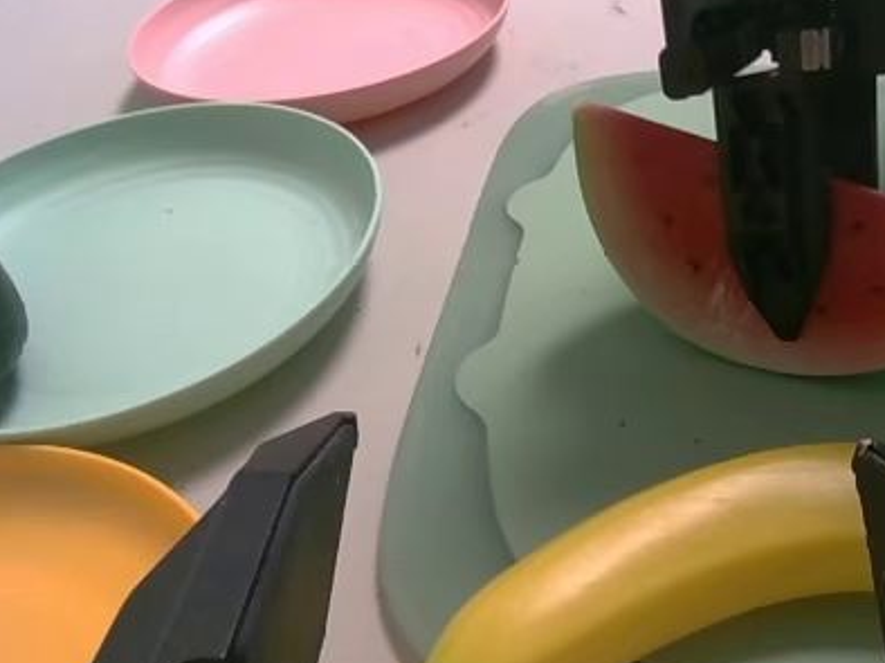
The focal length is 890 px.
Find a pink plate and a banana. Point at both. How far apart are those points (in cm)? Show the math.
Pink plate: pixel (356, 28), depth ~ 48.4 cm
Banana: pixel (753, 531), depth ~ 19.8 cm
Gap across the image ~ 27.9 cm
Depth gap = 48.4 - 19.8 = 28.6 cm
Distance = sqrt(gap across the image**2 + depth gap**2) = sqrt(27.9**2 + 28.6**2) = 40.0 cm
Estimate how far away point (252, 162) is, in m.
0.385
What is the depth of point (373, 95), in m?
0.398
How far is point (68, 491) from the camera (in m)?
0.254
